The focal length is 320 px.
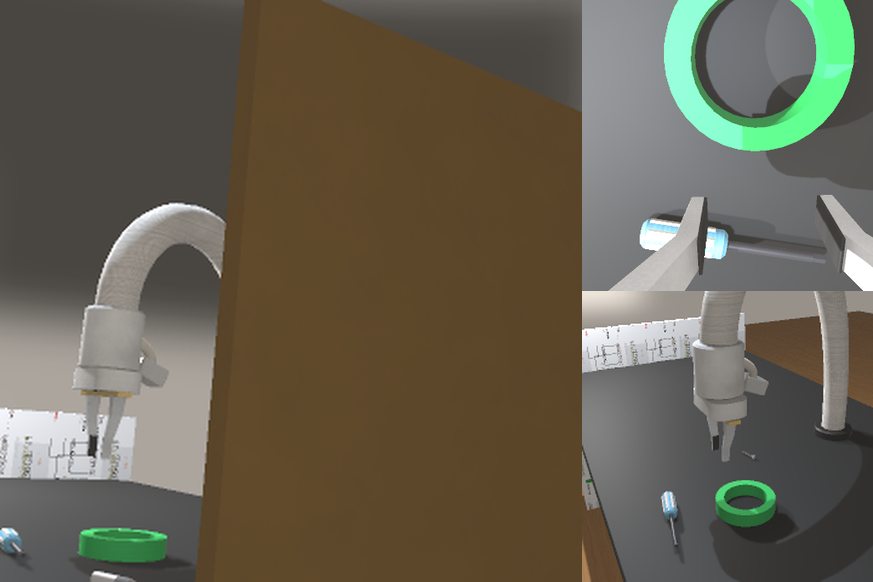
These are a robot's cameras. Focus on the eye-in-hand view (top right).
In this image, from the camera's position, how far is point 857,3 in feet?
0.64

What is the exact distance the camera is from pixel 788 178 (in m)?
0.23

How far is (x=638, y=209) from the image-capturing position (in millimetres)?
240

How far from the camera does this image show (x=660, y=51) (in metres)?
0.20

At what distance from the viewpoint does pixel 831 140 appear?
22.2 centimetres

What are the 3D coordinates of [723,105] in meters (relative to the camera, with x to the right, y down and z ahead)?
(-0.003, -0.026, 0.215)

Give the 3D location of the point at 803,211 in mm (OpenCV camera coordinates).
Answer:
(57, 50, 240)

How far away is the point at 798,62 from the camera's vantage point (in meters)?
0.21

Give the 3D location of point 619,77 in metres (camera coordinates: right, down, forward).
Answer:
(-0.069, -0.043, 0.210)

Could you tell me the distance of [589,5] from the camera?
0.646 ft

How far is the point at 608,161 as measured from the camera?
22.8cm

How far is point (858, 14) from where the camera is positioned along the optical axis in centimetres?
19.7
